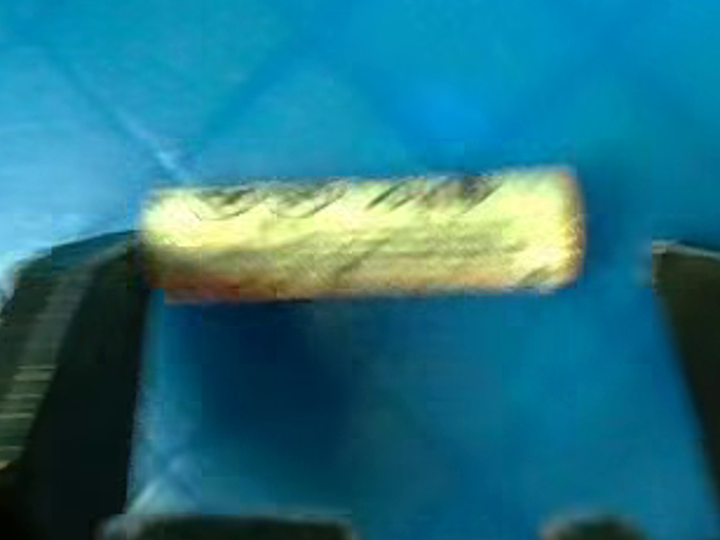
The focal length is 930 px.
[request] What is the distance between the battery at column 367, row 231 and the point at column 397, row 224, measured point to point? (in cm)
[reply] Roughly 0.3 cm.
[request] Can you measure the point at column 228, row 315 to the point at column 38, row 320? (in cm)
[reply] 3.8 cm or so.
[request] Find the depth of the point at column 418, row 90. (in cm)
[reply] Approximately 11.3 cm.
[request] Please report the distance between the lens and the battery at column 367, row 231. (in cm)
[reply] I'd say 10.3 cm.
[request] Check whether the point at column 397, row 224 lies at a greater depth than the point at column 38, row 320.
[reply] yes
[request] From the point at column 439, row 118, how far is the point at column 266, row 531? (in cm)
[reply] Roughly 6.8 cm in a straight line.
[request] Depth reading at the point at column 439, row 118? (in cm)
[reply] About 11.3 cm.
